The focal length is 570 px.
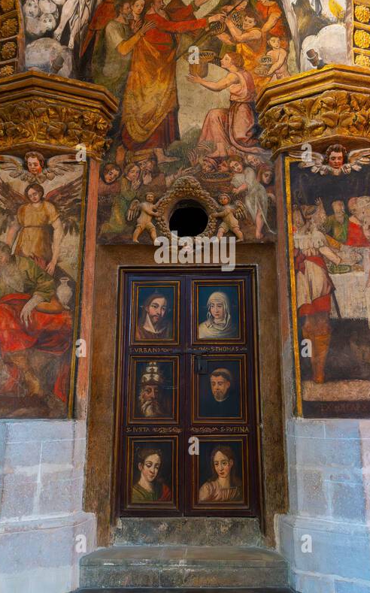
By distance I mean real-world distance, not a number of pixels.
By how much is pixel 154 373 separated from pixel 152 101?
9.94 ft

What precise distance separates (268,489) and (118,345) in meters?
2.08

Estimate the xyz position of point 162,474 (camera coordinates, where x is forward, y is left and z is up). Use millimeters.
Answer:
(5746, 230, -1794)

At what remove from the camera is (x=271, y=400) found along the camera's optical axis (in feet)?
18.8

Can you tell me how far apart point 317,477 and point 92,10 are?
554 centimetres

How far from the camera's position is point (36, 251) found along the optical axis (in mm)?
5571

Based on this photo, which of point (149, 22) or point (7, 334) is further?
point (149, 22)

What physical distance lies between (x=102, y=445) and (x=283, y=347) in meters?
2.05

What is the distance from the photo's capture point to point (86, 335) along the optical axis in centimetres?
565

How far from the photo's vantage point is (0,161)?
5811 millimetres

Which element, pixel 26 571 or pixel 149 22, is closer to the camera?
pixel 26 571

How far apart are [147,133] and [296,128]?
167cm

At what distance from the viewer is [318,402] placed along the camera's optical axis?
16.8ft

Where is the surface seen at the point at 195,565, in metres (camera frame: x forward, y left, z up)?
(5.11, -0.09, -2.41)

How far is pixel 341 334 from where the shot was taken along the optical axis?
204 inches

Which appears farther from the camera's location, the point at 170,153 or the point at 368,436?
the point at 170,153

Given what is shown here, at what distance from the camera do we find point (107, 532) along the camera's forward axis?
18.1ft

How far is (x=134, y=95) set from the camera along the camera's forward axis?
20.9ft

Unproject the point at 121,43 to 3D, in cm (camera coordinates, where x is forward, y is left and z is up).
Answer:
(653, 74, 294)

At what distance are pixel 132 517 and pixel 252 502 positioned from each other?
3.90ft

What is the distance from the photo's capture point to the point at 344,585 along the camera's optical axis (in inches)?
182
